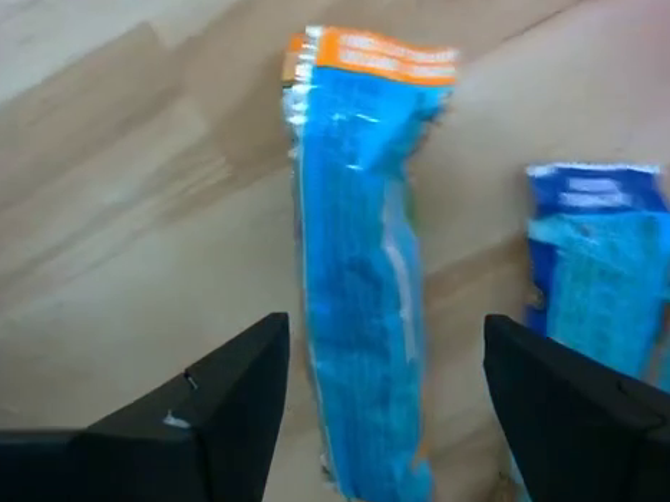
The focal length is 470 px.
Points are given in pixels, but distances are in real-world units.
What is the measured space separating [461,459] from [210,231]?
10.6cm

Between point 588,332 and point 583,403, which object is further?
point 588,332

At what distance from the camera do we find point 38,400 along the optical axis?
138 mm

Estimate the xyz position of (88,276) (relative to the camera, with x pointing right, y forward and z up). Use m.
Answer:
(-0.066, 0.125, -0.007)

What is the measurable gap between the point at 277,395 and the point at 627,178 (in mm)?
94

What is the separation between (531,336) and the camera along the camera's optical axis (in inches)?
3.54

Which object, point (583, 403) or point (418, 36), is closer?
point (583, 403)

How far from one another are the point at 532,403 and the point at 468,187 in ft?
0.181

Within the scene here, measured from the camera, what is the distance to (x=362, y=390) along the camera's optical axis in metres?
0.112

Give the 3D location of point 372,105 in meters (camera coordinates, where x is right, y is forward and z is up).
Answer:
(0.007, 0.088, 0.027)

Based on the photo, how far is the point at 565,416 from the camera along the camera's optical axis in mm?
71

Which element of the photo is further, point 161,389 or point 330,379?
point 330,379

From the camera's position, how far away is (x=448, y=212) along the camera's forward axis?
4.64 inches

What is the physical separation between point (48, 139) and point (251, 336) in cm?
7.1

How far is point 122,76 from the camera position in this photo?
0.108 m

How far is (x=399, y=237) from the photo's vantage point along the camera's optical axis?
0.103 metres

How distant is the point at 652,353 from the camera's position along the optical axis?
0.113m
